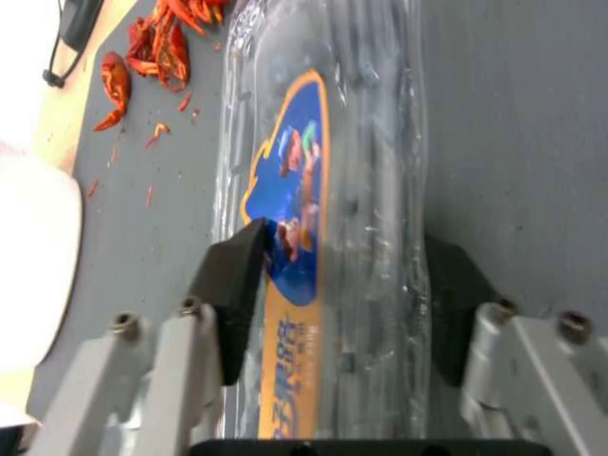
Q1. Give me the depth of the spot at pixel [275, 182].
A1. Looks like 5.0 inches.

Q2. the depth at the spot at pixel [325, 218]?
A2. Roughly 4.4 inches.

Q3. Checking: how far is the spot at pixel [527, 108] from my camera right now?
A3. 4.4 inches.

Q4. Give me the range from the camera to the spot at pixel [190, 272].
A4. The depth is 8.6 inches.

